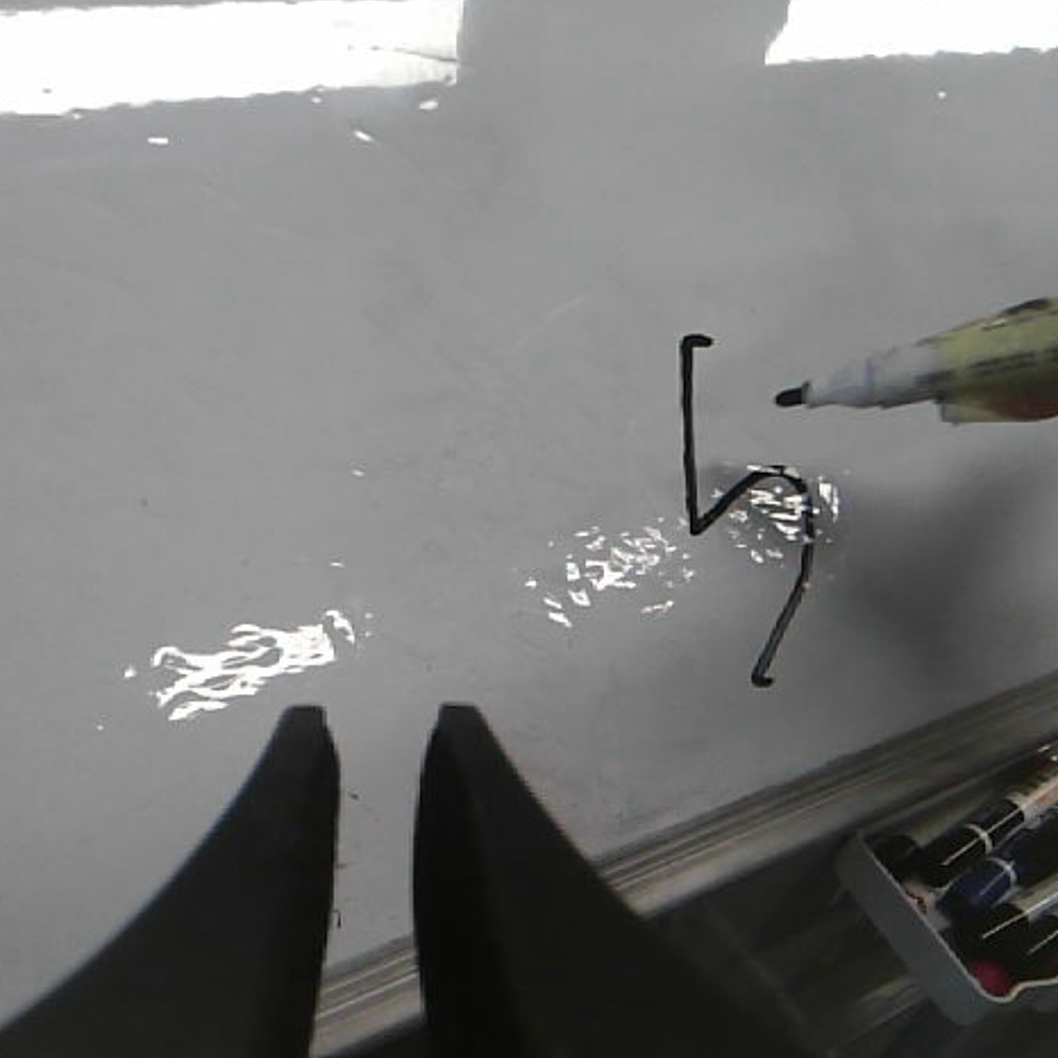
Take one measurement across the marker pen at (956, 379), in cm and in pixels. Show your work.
True size ≈ 2.3 cm
Opposite edges: (941, 335), (970, 421)
Size in pixels = √((970 − 941)² + (421 − 335)²) = 91 px
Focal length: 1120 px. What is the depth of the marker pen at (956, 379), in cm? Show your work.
Distance from the camera = focal length × true size / size in pixels = 1120 × 2.3 / 91 = 28.3 cm
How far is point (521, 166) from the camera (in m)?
0.317
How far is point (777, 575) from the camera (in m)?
0.341
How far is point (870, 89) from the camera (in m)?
0.378
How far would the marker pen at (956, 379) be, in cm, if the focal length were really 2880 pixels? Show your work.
Distance from the camera = focal length × true size / size in pixels = 2880 × 2.3 / 91 = 72.8 cm
